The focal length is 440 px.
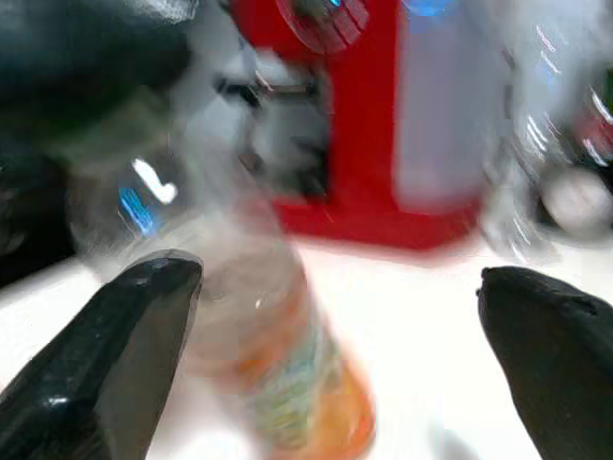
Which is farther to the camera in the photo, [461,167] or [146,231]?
[461,167]

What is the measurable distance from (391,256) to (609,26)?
0.950ft

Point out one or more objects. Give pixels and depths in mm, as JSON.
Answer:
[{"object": "orange label", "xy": [275, 370], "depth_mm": 158}]

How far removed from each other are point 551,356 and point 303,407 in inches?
4.76

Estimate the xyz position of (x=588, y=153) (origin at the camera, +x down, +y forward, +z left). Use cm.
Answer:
(-7.2, 40.4, -26.4)

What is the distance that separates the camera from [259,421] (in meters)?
0.174

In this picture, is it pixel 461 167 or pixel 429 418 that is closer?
pixel 429 418

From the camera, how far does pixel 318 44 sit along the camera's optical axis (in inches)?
15.11

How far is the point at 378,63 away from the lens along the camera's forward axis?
1.210ft

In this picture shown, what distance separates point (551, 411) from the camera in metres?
0.076

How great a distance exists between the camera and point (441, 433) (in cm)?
21.6

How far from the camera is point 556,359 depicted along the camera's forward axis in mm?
74

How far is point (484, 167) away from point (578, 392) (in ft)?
1.223

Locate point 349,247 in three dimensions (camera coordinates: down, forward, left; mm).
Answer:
(18, 440, -43)

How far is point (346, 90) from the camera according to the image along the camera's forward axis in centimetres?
39.2

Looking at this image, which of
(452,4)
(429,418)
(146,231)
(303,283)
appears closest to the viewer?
(146,231)

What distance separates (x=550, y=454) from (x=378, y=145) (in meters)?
0.339

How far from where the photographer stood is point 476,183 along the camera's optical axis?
40.6 cm
